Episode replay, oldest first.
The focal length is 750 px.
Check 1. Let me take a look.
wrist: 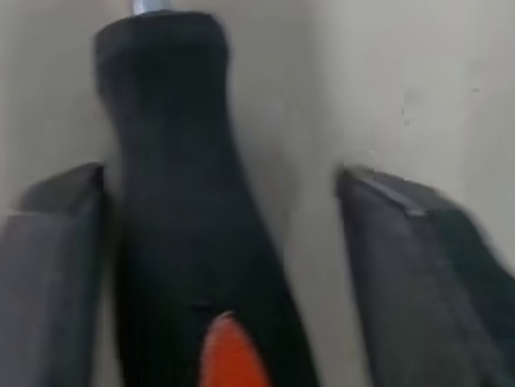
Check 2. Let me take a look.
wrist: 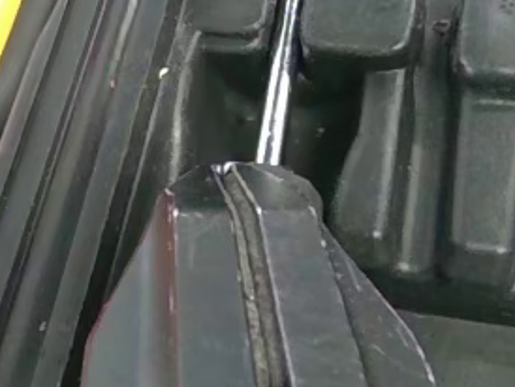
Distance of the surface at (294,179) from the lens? about 9.5 cm
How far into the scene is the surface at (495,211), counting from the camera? about 10.8 cm
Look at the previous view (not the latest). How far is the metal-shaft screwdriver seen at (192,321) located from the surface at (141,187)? about 1.9 cm
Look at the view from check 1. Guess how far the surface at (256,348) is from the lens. about 8.4 cm
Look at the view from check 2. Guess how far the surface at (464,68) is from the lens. about 11.3 cm
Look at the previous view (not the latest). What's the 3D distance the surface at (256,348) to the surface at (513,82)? about 6.6 cm
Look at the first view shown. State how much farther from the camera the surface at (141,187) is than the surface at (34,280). about 2.2 cm
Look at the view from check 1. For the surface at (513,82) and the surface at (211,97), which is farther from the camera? the surface at (513,82)
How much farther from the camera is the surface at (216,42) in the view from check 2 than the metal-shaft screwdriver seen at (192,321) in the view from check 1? 3.9 cm
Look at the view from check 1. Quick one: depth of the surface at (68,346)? about 6.7 cm
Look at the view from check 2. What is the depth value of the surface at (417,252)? about 11.0 cm
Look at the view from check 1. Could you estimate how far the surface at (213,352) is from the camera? about 8.3 cm
